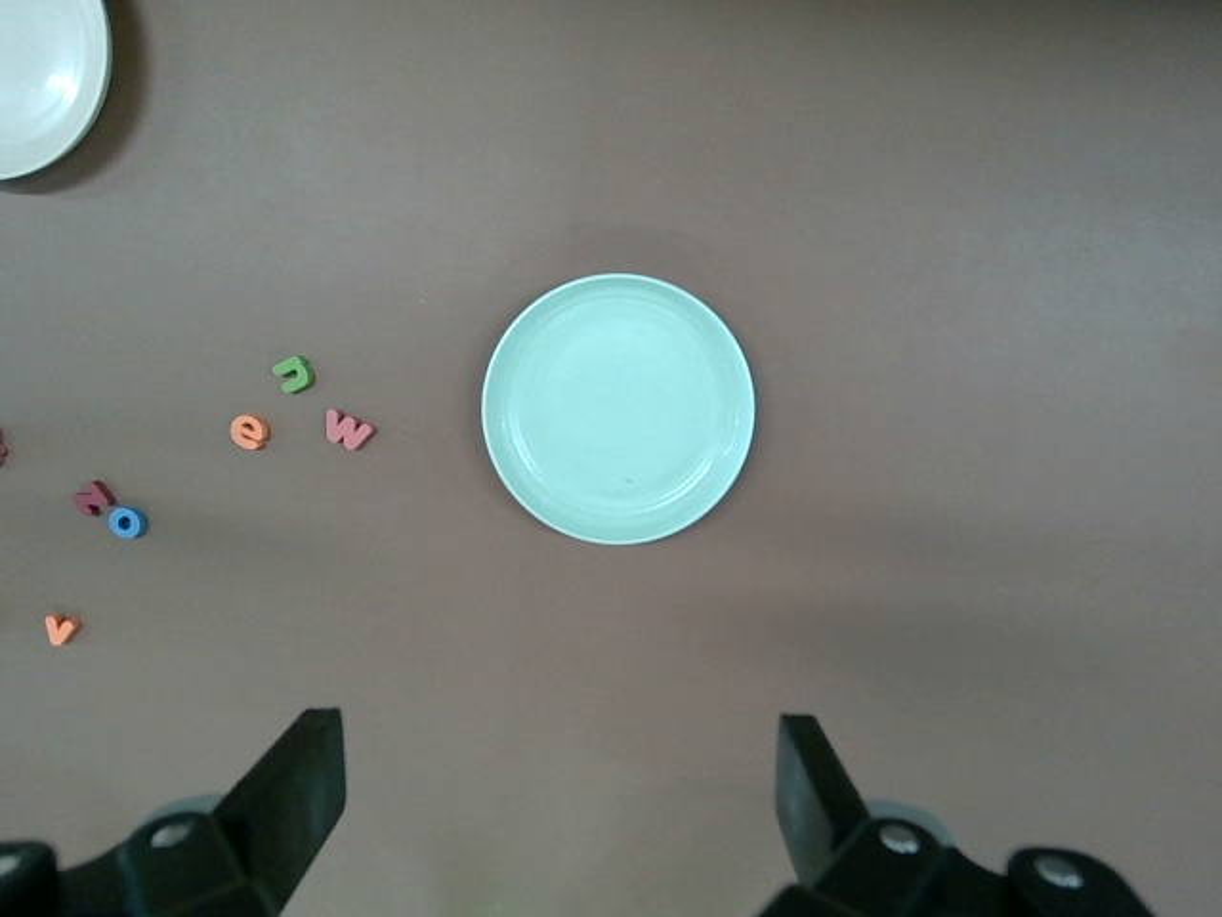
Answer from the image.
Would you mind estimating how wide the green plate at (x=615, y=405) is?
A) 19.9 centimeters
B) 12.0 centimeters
A
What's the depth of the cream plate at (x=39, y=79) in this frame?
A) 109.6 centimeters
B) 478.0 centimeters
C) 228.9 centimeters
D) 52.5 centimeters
D
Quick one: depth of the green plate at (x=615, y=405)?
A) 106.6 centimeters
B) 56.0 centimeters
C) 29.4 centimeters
B
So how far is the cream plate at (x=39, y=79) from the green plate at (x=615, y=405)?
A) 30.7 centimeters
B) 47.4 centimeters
B
